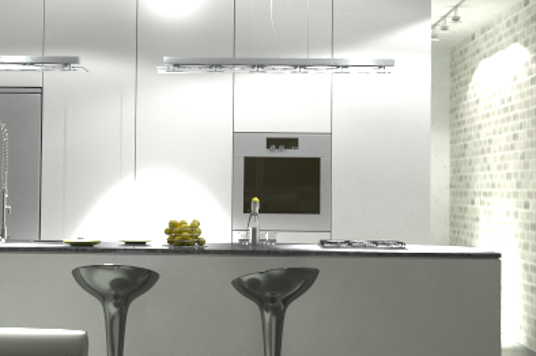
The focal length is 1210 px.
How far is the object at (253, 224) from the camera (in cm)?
728.2
